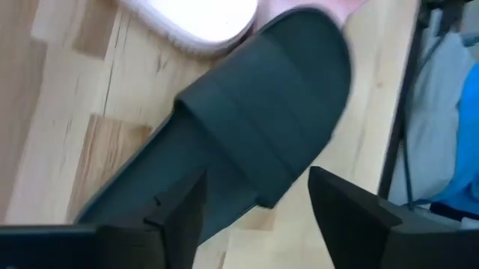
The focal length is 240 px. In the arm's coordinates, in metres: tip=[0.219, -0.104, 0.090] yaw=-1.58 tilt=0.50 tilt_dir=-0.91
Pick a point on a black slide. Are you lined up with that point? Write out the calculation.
Black slide: pixel (247, 129)
Spot straight below the gripper: (216, 158)
Offset right in the image: about 0.019 m
Offset up in the image: about 0.021 m
Image right, in the arm's axes = (cos(yaw), sin(yaw)) = (cos(-1.58), sin(-1.58)) = (-0.009, -1.000)
Image up, in the arm's axes = (-sin(yaw), cos(yaw)) = (1.000, -0.009)
Move = offset right * image right + offset up * image up = 0.019 * (-0.009, -1.000) + 0.021 * (1.000, -0.009) = (0.021, -0.019) m
Target = tip + move = (0.219, -0.104) + (0.021, -0.019) = (0.240, -0.123) m
Length of the move = sqrt(0.021^2 + (-0.019)^2) = 0.028 m
Lined up (within 0.02 m)? 0.028 >= 0.02, so no
